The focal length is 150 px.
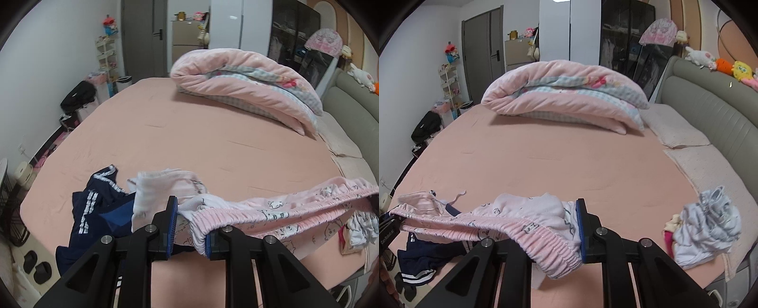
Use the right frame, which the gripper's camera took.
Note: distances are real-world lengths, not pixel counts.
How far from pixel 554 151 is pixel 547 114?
0.910 ft

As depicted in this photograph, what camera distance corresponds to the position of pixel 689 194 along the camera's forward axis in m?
0.410

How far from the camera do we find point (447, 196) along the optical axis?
1.257 feet

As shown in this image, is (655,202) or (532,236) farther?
(655,202)

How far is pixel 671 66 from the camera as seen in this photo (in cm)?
87.1

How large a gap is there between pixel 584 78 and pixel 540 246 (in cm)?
69.9

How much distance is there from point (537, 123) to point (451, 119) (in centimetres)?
142.5

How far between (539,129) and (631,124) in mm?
453

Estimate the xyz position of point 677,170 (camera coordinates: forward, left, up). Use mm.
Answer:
(508, -472, -13)

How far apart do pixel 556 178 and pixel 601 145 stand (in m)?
0.257

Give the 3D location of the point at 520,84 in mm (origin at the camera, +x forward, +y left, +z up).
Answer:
(623, 237, 416)

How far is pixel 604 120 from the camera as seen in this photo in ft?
2.195

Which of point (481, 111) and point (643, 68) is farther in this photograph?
point (643, 68)

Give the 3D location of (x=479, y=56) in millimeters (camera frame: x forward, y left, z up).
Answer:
(1309, 1212, 1531)

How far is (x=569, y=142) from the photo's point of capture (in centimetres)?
61.9

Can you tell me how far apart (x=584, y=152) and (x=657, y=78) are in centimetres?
187.4

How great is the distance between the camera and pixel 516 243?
0.230 feet

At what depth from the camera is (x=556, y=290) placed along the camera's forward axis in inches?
9.07

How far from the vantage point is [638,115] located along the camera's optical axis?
25.37 inches

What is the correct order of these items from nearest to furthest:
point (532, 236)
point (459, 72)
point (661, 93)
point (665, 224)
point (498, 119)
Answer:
1. point (532, 236)
2. point (665, 224)
3. point (498, 119)
4. point (661, 93)
5. point (459, 72)

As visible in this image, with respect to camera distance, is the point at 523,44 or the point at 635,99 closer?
the point at 635,99

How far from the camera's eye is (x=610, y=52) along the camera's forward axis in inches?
54.04

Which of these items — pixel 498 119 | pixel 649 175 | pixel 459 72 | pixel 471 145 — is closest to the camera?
pixel 649 175
